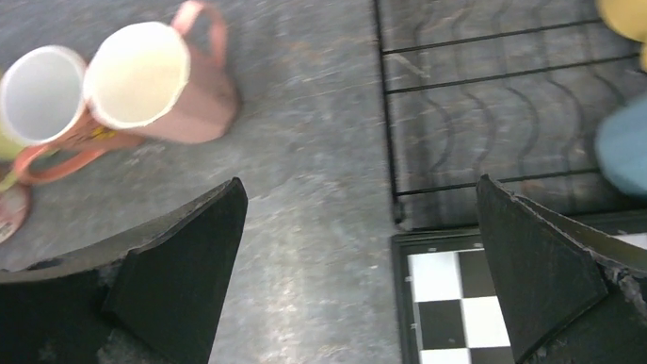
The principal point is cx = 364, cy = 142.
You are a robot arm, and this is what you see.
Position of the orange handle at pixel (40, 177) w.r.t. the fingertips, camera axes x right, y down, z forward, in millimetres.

(-286, 15, 209)

